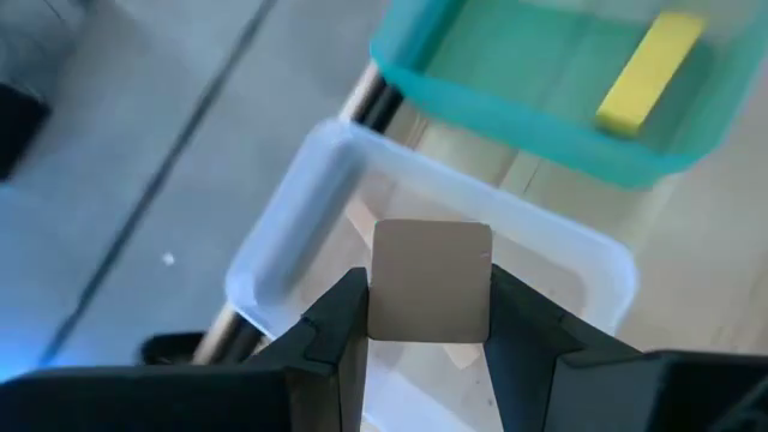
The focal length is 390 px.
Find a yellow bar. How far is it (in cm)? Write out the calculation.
Pixel: (676, 30)
Edge pixels: (630, 59), (668, 83)
Apparent size = √((668 − 630)² + (83 − 59)²) = 45 px
True size ≈ 2.5 cm
Distance = focal length × true size / apparent size = 390 × 2.5 / 45 = 21.7 cm
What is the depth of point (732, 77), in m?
0.219
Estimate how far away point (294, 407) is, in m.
0.045
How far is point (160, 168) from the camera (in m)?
1.618
